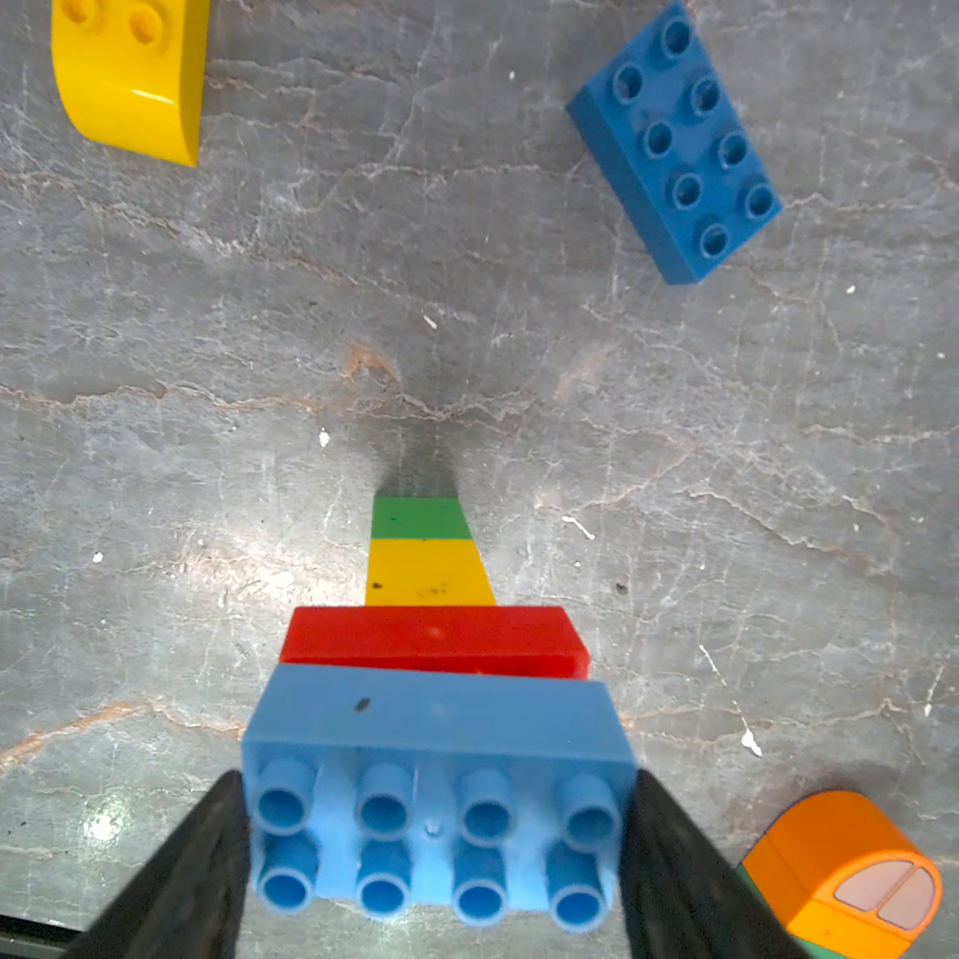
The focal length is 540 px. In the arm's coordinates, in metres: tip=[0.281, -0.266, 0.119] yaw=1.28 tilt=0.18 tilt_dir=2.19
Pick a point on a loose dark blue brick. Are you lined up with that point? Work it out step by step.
Loose dark blue brick: pixel (674, 144)
Spot straight below the gripper: (435, 789)
Offset right in the picture ≈ 0.079 m
Offset up in the picture ≈ 0.116 m
Picture right, in the arm's axes = (cos(yaw), sin(yaw)) = (cos(1.28), sin(1.28)) = (0.287, 0.958)
Picture up, in the arm's axes = (-sin(yaw), cos(yaw)) = (-0.958, 0.287)
Move = offset right × picture right + offset up × picture up = 0.079 × (0.287, 0.958) + 0.116 × (-0.958, 0.287) = (-0.088, 0.109) m
Target = tip + move = (0.281, -0.266) + (-0.088, 0.109) = (0.193, -0.157) m
Distance to move = √((-0.088)² + 0.109²) = 0.140 m
Lined up (within 0.02 m)? 0.140 ≥ 0.02, so no
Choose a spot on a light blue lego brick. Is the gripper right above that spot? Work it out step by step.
Light blue lego brick: pixel (432, 713)
Spot straight below the gripper: (435, 789)
Offset right in the picture ≈ 0.000 m
Offset up in the picture ≈ 0.015 m
Picture right, in the arm's axes = (cos(yaw), sin(yaw)) = (cos(1.28), sin(1.28)) = (0.287, 0.958)
Picture up, in the arm's axes = (-sin(yaw), cos(yaw)) = (-0.958, 0.287)
Move = offset right × picture right + offset up × picture up = 0.000 × (0.287, 0.958) + 0.015 × (-0.958, 0.287) = (-0.014, 0.004) m
Target = tip + move = (0.281, -0.266) + (-0.014, 0.004) = (0.267, -0.262) m
Distance to move = √((-0.014)² + 0.004²) = 0.015 m
Lined up (within 0.02 m)? 0.015 < 0.02, so yes
